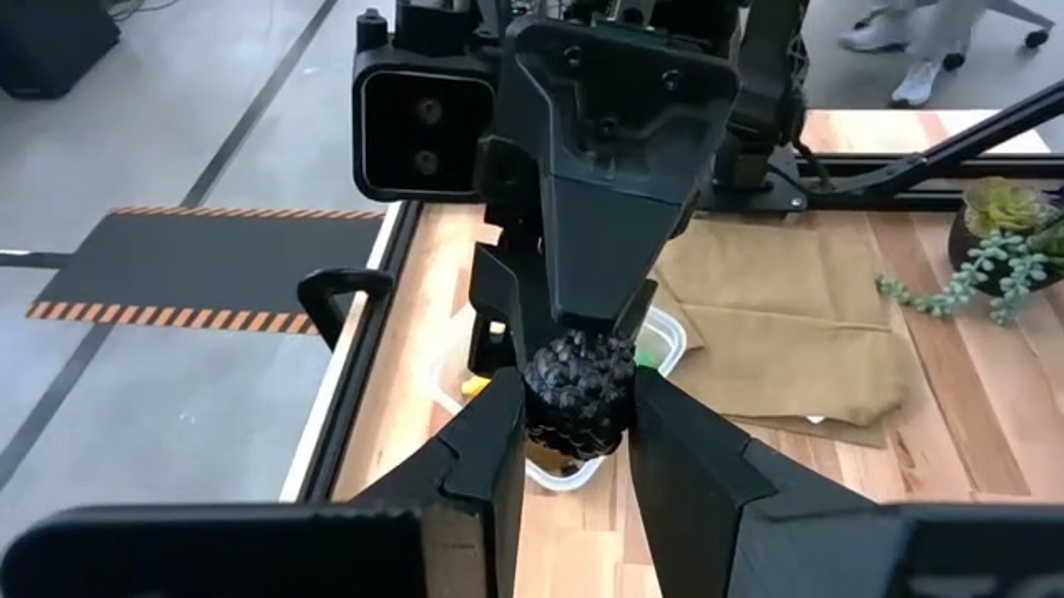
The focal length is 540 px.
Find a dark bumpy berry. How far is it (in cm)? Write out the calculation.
Pixel: (582, 367)
Edges: (575, 457), (581, 332)
Span in pixels = sqrt((581 - 575)^2 + (457 - 332)^2) = 125 px
True span: about 2.4 cm
Distance = focal length * true span / span in pixels = 540 * 2.4 / 125 = 10.4 cm
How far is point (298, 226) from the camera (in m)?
1.89
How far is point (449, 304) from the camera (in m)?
0.55
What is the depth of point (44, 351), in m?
1.66
